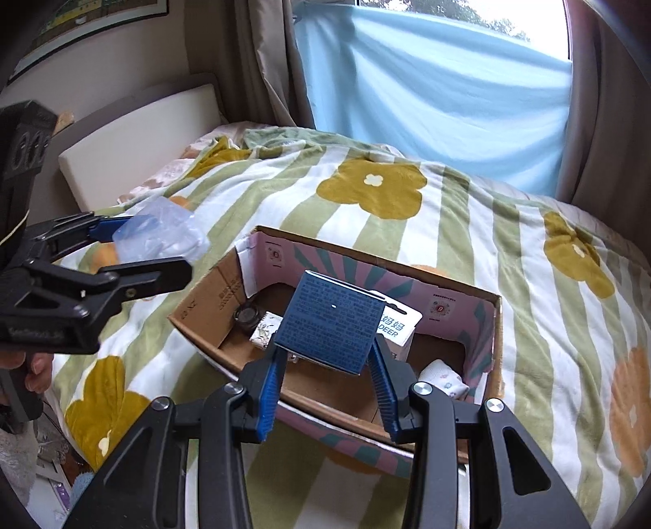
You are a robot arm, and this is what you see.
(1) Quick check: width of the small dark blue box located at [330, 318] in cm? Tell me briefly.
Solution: It's about 3.6 cm across.
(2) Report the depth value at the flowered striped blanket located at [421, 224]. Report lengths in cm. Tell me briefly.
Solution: Roughly 45.4 cm from the viewpoint.
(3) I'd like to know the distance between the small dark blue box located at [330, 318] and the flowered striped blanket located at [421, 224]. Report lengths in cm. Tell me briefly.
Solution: It comes to 42.0 cm.
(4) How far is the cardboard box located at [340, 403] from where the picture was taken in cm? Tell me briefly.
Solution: The depth is 25.4 cm.
